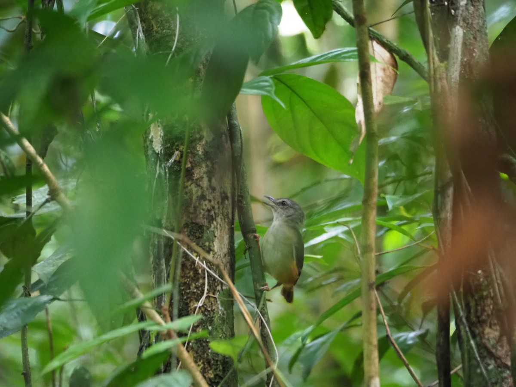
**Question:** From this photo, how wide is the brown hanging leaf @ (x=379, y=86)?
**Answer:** 4.3 centimetres

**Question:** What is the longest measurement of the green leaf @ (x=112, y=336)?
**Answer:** 13.8 centimetres

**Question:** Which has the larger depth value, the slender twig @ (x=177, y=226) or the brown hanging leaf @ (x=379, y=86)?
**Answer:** The brown hanging leaf

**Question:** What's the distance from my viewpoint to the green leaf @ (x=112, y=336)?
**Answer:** 62.7 centimetres

